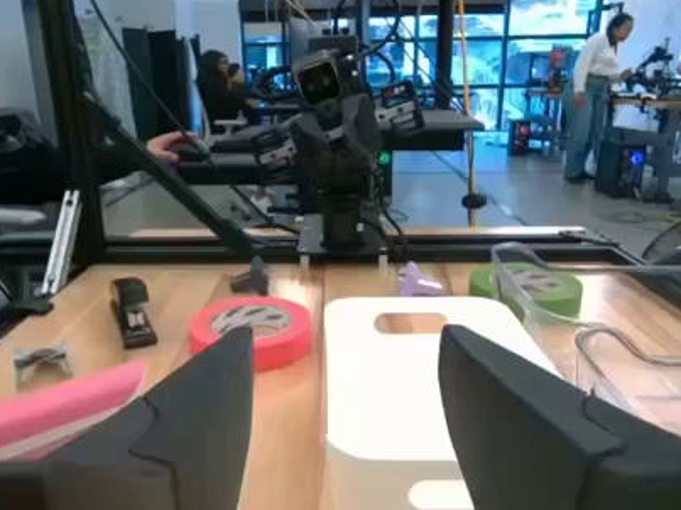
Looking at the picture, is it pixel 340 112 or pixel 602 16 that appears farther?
pixel 602 16

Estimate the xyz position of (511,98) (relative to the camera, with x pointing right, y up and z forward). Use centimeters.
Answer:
(159.1, 146.9, 527.5)

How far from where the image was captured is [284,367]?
0.49m

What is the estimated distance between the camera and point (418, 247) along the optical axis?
785 millimetres

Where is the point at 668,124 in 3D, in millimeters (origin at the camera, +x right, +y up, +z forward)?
(2645, 1062, 4624)

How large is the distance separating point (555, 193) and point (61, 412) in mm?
5078

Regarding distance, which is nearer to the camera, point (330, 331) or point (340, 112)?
point (330, 331)

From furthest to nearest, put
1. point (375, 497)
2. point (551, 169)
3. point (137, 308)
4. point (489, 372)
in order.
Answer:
point (551, 169), point (137, 308), point (375, 497), point (489, 372)

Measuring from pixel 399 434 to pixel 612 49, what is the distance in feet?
17.84

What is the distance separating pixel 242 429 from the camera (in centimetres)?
8.9

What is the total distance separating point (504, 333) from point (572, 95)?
17.076 ft

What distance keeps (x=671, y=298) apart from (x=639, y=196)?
4669 mm

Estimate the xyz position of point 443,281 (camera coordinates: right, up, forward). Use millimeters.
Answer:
(128, -33, 703)

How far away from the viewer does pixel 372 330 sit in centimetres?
40.9

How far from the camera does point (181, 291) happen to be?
2.197ft

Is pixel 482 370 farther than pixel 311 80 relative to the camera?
No

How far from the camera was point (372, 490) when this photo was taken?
0.26 metres

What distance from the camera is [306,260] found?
29.30 inches

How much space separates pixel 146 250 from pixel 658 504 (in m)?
0.78

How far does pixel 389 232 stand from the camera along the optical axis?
83.7cm

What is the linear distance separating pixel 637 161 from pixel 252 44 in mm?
3414

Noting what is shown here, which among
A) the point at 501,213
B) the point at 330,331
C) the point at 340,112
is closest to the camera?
the point at 330,331

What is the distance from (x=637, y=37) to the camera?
5.02 m
